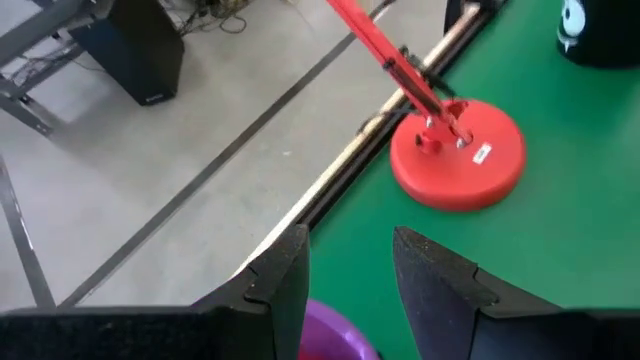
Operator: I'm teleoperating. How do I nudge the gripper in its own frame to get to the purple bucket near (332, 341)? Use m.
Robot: Left: 0.004 m, then down: 0.112 m, then forward: 0.064 m
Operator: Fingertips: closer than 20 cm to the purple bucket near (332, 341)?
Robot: Yes
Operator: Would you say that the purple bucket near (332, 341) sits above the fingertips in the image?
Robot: No
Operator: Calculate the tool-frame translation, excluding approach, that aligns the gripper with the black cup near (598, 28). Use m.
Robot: Right: 0.305 m, then up: 0.096 m
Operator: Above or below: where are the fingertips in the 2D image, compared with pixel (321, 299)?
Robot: Above
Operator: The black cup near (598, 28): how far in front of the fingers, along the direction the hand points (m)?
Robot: Roughly 0.311 m
